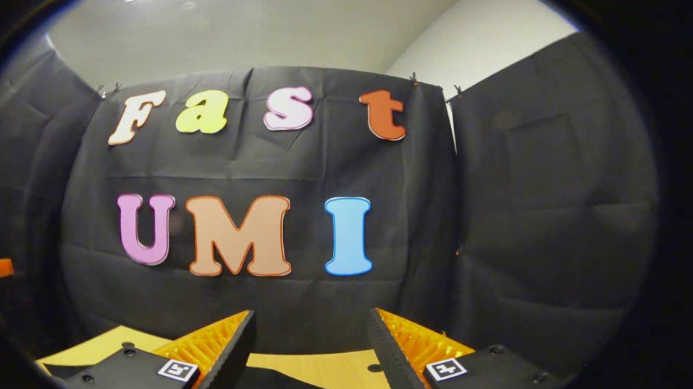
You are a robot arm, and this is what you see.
What's the camera depth reading for the point at (224, 217) in centimeters? -> 70.1
What's the camera depth reading for the point at (495, 114) in centimeters? -> 82.5
What's the camera depth reading for the table seen at (329, 366) in centimeters? -> 57.7
What's the camera depth reading for the point at (343, 129) in centimeters? -> 89.4
What's the camera depth reading for the point at (398, 276) in centimeters? -> 78.4
